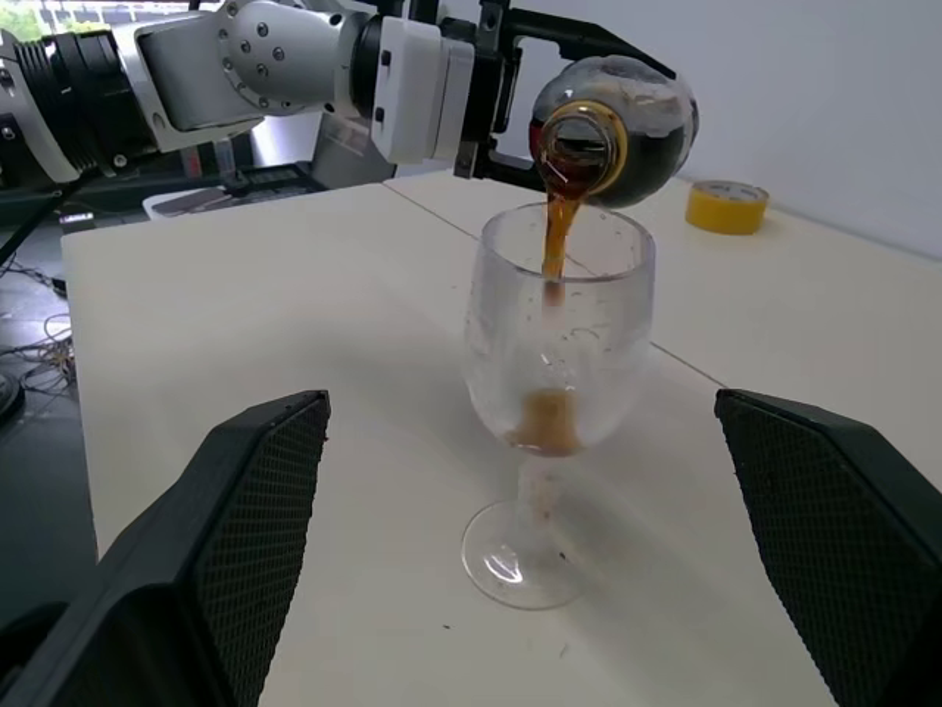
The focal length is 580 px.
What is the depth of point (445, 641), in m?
0.253
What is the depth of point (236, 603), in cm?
6.5
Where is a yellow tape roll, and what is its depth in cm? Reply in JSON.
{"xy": [721, 206], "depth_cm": 64.0}
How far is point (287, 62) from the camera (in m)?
0.253
